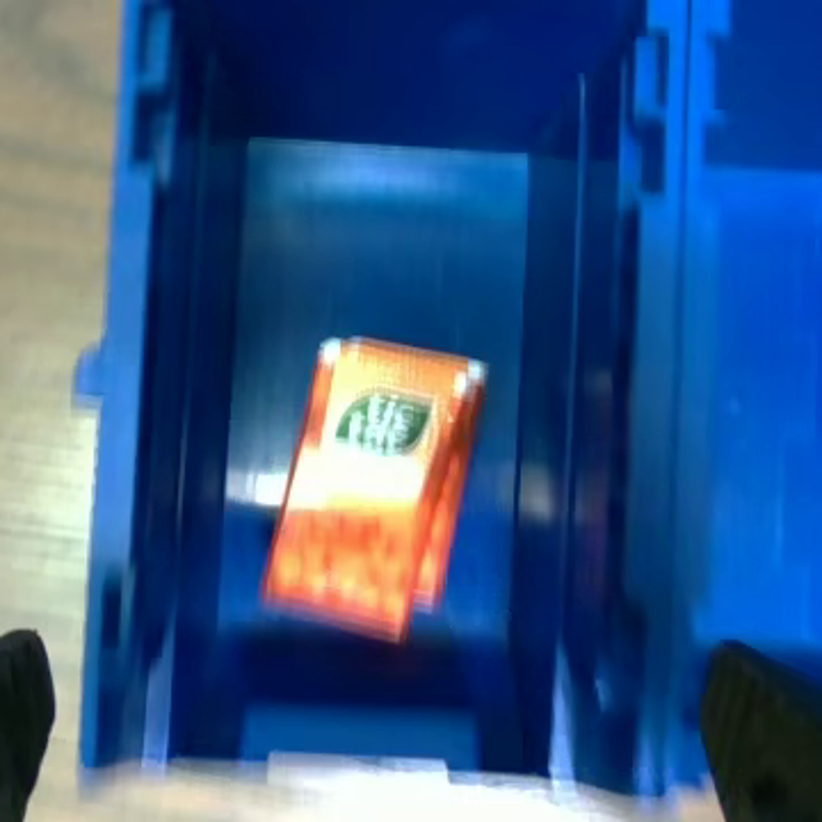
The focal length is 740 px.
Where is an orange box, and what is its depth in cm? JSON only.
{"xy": [380, 469], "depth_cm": 16.0}
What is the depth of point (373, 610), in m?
0.157
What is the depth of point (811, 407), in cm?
20.5
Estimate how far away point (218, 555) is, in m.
0.194
